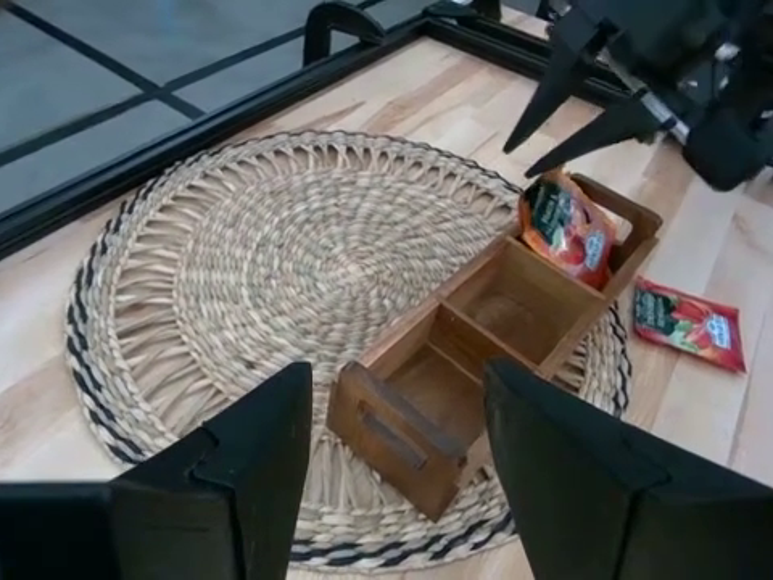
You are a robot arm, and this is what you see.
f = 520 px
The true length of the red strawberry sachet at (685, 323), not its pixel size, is 8 centimetres.
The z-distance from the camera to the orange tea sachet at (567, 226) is 34 centimetres.
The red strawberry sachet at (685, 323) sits 37 centimetres from the camera.
